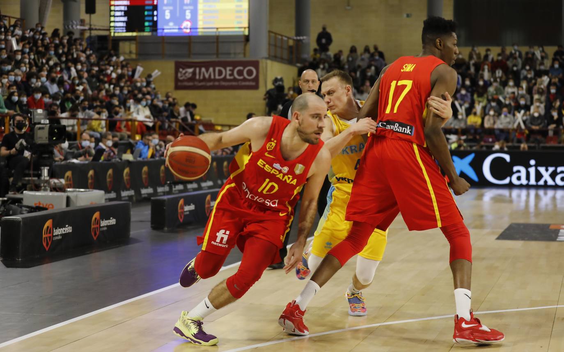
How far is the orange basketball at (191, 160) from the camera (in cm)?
439.8
